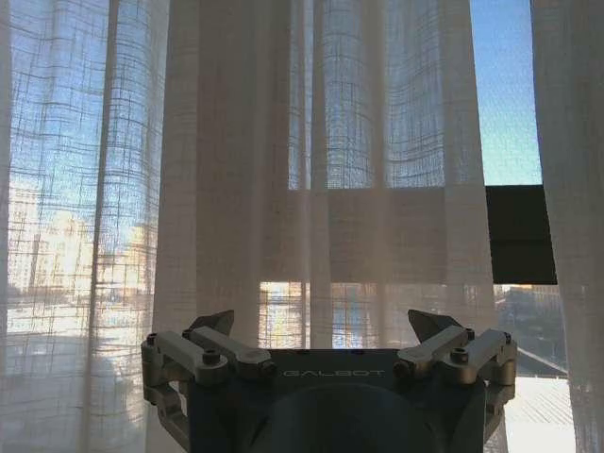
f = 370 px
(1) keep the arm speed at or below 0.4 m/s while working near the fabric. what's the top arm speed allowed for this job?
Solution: the arm speed limit is 0.4 m/s.
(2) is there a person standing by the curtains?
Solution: no, there's nobody in view.
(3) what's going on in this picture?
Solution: a robot gripper is in front of a window with sheer, pale curtains, with blue sky and some buildings visible outside.
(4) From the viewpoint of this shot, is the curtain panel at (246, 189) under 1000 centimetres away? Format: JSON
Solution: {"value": true}
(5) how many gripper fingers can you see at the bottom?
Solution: two
